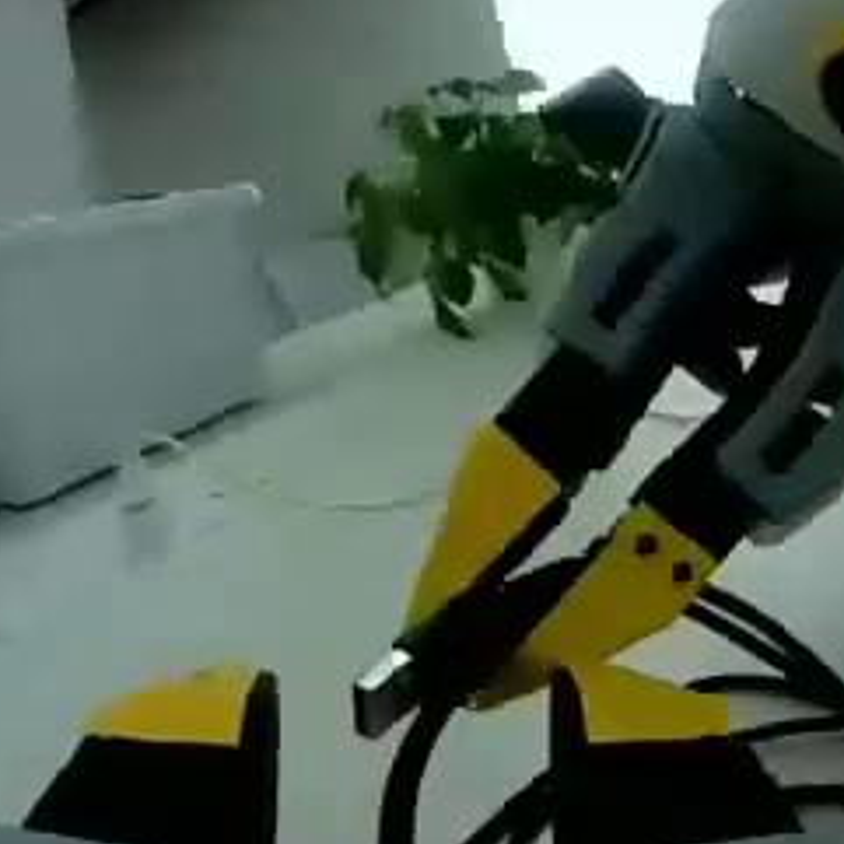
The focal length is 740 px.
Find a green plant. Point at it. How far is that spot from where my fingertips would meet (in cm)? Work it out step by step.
Where the fingertips would meet: pixel (403, 599), depth ≈ 12.4 cm
Green plant: pixel (481, 180), depth ≈ 86.4 cm
Forward = object depth - fingertip depth = 86.4 - 12.4 = 74.0 cm
Right of the fingertips ≈ 7.8 cm
Down from the fingertips ≈ -20.9 cm
Total distance = sqrt(forward^2 + right^2 + down^2) = sqrt(74.0^2 + 7.8^2 + (-20.9)^2) = 77.3 cm
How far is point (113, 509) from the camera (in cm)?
54.7
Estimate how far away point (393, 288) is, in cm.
93.0
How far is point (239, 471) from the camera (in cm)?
58.2
